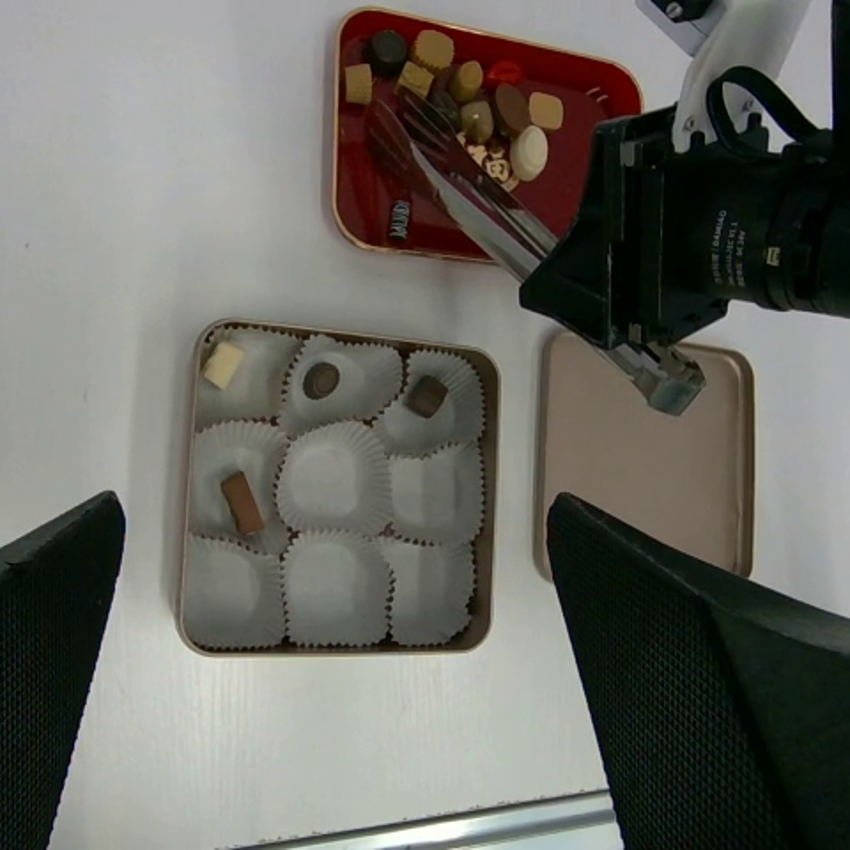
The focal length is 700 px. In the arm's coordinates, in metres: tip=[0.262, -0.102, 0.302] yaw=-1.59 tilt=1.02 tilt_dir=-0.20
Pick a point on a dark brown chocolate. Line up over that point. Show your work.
Dark brown chocolate: at (236, 487)
Spot straight below the gripper: (209, 513)
Offset right in the picture ~ 0.015 m
Offset up in the picture ~ 0.015 m
Picture right, in the arm's axes = (cos(yaw), sin(yaw)) = (cos(-1.59), sin(-1.59)) = (-0.019, -1.000)
Picture up, in the arm's axes = (-sin(yaw), cos(yaw)) = (1.000, -0.019)
Move = offset right * picture right + offset up * picture up = 0.015 * (-0.019, -1.000) + 0.015 * (1.000, -0.019) = (0.015, -0.015) m
New position = tip + move = (0.262, -0.102) + (0.015, -0.015) = (0.277, -0.117) m
Length of the move = sqrt(0.015**2 + (-0.015)**2) = 0.021 m
Already lined up (within 0.02 m)? 0.021 >= 0.02, so no
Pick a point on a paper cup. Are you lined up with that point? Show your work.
Paper cup: at (335, 571)
Spot straight below the gripper: (209, 513)
Offset right in the picture ~ 0.074 m
Offset up in the picture ~ -0.034 m
Picture right, in the arm's axes = (cos(yaw), sin(yaw)) = (cos(-1.59), sin(-1.59)) = (-0.019, -1.000)
Picture up, in the arm's axes = (-sin(yaw), cos(yaw)) = (1.000, -0.019)
Move = offset right * picture right + offset up * picture up = 0.074 * (-0.019, -1.000) + (-0.034) * (1.000, -0.019) = (-0.035, -0.073) m
New position = tip + move = (0.262, -0.102) + (-0.035, -0.073) = (0.227, -0.175) m
Length of the move = sqrt((-0.035)**2 + (-0.073)**2) = 0.081 m
Lined up (within 0.02 m)? 0.081 >= 0.02, so no
